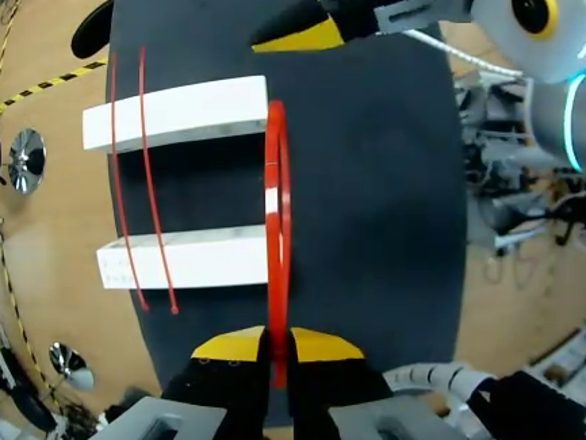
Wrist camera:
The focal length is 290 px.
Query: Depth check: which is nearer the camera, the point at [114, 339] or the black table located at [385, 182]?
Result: black table located at [385, 182]
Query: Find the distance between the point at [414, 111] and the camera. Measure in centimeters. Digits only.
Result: 48.7
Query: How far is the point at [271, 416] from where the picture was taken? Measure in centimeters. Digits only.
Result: 54.5
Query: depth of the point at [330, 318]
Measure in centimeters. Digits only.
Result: 52.6
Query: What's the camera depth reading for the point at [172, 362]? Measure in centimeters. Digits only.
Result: 50.5
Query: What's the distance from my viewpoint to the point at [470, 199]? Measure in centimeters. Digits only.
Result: 119.1
